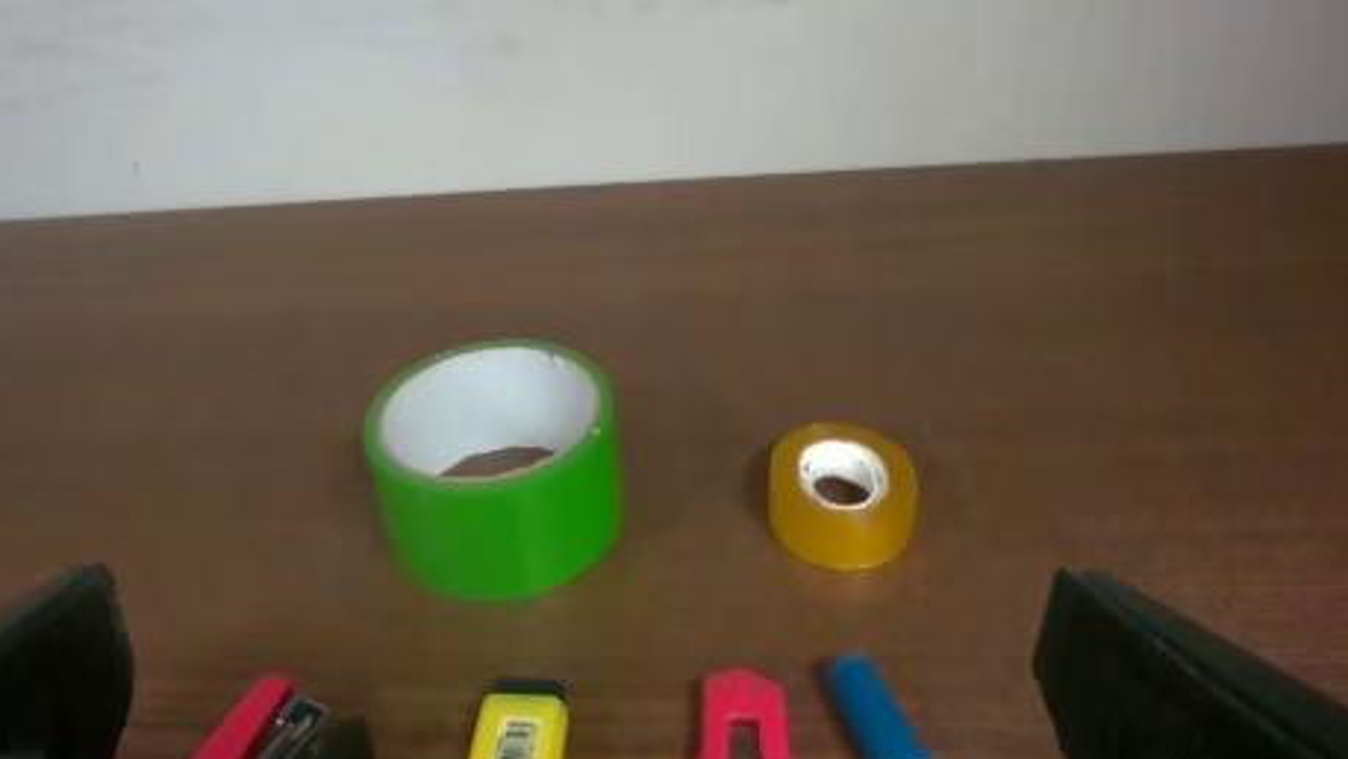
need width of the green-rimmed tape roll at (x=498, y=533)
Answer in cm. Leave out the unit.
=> 8.2
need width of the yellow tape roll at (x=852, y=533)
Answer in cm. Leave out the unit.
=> 4.8
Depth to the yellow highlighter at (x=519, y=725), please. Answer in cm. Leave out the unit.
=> 26.8
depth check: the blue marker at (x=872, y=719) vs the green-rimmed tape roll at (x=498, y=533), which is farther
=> green-rimmed tape roll
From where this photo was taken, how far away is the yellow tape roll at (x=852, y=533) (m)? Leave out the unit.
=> 0.322
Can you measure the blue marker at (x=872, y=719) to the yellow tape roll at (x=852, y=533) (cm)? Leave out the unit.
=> 6.9
